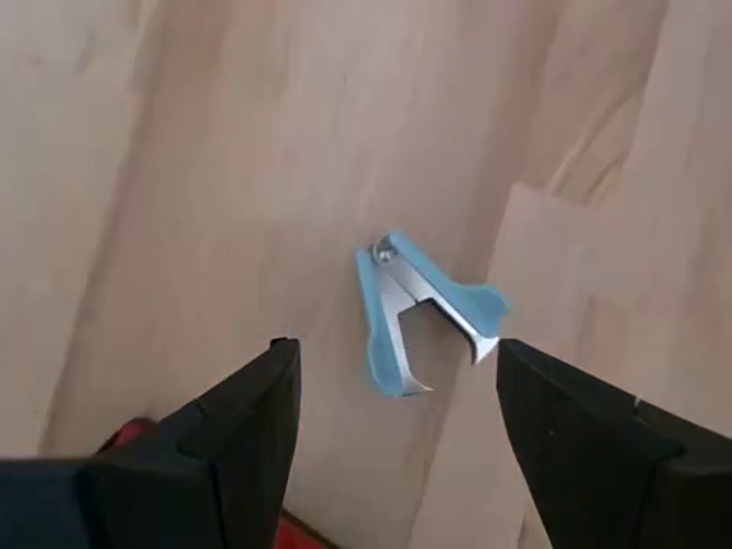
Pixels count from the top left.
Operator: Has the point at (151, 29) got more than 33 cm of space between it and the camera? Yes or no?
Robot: no
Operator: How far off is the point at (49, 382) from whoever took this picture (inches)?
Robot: 6.4 in
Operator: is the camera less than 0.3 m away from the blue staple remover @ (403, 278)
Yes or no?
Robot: yes
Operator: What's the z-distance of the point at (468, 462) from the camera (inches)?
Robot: 7.8 in
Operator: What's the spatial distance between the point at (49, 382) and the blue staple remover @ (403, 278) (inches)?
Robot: 4.9 in
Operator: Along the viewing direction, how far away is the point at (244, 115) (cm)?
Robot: 17.4 cm
